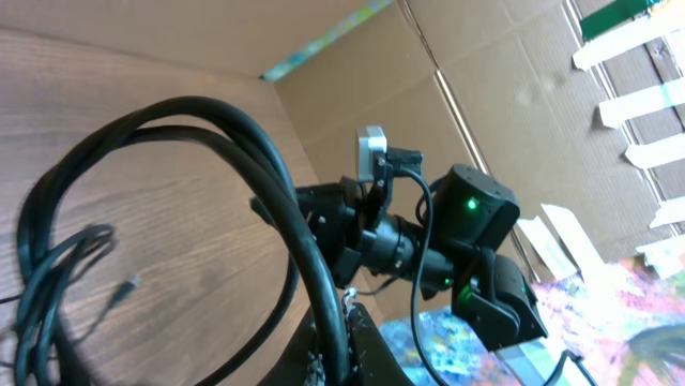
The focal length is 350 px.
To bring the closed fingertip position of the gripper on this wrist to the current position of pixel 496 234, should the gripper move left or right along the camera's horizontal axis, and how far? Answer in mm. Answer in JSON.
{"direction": "right", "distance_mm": 140}

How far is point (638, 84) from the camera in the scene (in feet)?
2.44

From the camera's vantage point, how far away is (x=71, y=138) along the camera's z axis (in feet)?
1.59

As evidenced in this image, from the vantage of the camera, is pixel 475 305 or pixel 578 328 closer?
pixel 475 305

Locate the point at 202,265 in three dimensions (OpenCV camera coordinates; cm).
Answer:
(-23.8, 12.2, 58.7)

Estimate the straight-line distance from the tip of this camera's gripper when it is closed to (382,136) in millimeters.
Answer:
212

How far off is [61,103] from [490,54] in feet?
2.82

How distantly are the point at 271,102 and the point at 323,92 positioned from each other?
15.6 cm

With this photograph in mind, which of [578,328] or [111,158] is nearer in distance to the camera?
[111,158]

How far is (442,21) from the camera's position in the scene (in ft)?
2.83

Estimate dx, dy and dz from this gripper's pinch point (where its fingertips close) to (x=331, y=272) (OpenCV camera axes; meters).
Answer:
(-0.010, 0.035, 0.208)

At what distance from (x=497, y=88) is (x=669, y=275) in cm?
57.7

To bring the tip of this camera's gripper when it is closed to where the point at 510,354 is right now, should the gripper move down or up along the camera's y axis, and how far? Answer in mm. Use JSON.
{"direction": "down", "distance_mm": 120}

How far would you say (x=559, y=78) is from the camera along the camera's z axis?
2.601 feet

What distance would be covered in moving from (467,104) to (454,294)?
0.67m

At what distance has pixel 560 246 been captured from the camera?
33.67 inches

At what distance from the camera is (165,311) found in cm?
50.0

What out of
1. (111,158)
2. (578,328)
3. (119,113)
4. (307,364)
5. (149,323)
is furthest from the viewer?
(578,328)

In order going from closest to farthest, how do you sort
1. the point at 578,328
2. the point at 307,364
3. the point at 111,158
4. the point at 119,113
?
the point at 307,364 → the point at 111,158 → the point at 119,113 → the point at 578,328

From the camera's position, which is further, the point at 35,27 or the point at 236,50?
the point at 236,50

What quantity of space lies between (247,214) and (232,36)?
0.39 meters

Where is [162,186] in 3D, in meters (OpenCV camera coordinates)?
(-0.305, -0.013, 0.583)

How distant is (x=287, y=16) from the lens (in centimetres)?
77.9

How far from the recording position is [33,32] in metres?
0.50

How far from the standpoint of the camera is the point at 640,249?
0.80 meters

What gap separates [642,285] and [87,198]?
1.12 metres

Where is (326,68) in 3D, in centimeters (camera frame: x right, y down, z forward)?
(-4.8, -36.0, 100.0)
